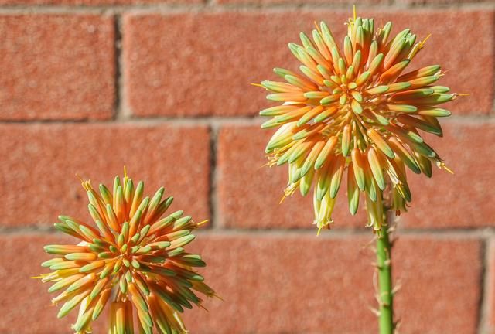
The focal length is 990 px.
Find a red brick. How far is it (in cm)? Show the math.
Position in the image: (264, 187)
Opposite edges: (219, 158), (363, 227)
Apparent span = sqrt((363 - 219)^2 + (227 - 158)^2) = 160 px
True span ≈ 8.7 cm
Depth = focal length * true span / apparent span = 990 * 8.7 / 160 = 53.8 cm
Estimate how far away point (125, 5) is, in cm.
52.6
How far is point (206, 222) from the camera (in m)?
0.527
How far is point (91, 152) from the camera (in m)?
0.537
